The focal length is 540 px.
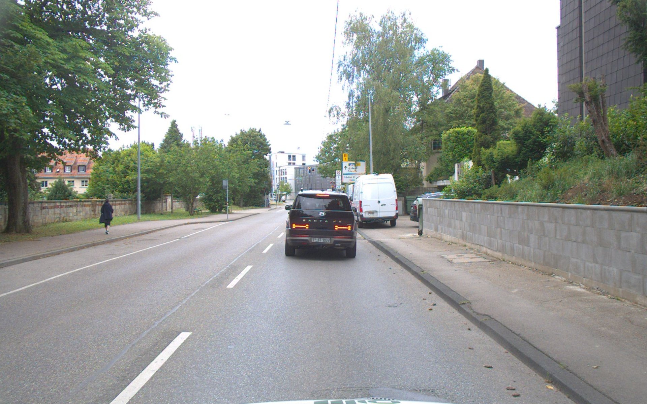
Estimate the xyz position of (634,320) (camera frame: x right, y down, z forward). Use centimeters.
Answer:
(349, 133, 620)

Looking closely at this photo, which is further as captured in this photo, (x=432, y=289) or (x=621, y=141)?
(x=621, y=141)

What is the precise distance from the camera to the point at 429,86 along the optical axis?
142ft

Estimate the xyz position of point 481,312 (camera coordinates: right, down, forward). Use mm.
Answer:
(1958, 1397, 6977)

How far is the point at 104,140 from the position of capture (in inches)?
1104

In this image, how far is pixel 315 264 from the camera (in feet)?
42.4

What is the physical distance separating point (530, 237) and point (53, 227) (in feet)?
86.0

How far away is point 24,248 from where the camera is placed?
1833 centimetres

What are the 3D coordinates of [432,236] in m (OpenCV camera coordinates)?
(3.62, 1.27, 19.03)

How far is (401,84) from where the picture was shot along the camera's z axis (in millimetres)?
42496

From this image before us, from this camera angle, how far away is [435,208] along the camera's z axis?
18.8 metres

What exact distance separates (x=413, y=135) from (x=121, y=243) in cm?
3065

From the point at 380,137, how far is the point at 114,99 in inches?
877

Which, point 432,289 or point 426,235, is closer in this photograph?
point 432,289

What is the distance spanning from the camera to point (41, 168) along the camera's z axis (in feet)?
78.0

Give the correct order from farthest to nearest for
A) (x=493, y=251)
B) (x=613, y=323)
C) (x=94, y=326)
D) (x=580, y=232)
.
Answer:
(x=493, y=251), (x=580, y=232), (x=94, y=326), (x=613, y=323)

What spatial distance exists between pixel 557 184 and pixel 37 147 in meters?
21.1

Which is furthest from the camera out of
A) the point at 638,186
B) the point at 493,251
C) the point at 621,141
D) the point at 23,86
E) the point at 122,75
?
the point at 122,75

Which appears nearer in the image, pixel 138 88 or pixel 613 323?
pixel 613 323

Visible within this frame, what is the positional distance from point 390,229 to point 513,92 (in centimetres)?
2308

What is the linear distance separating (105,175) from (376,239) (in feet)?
127

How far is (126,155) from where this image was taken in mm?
51714

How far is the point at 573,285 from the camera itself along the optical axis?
27.6 feet
